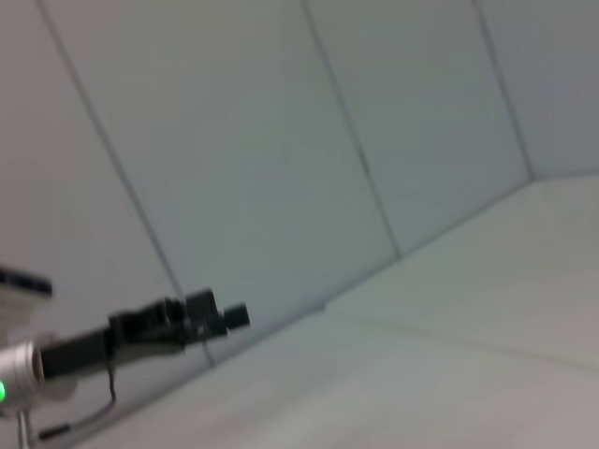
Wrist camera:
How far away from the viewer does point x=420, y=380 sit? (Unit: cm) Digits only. 61.9
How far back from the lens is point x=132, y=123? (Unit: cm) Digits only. 79.9
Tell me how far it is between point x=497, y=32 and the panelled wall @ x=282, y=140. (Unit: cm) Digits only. 51.0
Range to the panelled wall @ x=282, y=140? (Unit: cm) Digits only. 91.2
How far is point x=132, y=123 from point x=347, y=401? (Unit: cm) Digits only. 47.5
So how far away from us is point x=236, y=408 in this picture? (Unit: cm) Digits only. 71.2
